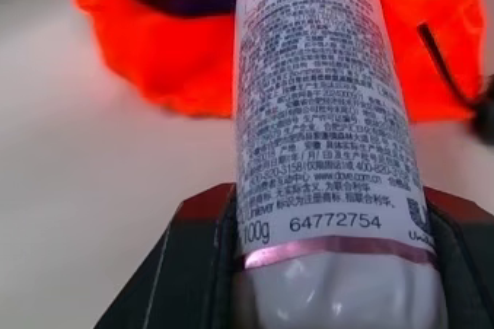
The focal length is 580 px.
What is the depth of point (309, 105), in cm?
8.7
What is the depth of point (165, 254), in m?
0.072
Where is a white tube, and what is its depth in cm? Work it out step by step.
Location: (314, 66)
Endpoints: (236, 169), (417, 170)
Span in pixels = sqrt((417 - 236)^2 + (170 - 169)^2) = 181 px
True span ≈ 2.7 cm
Depth = focal length * true span / span in pixels = 580 * 2.7 / 181 = 8.7 cm
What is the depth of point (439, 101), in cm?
16.5
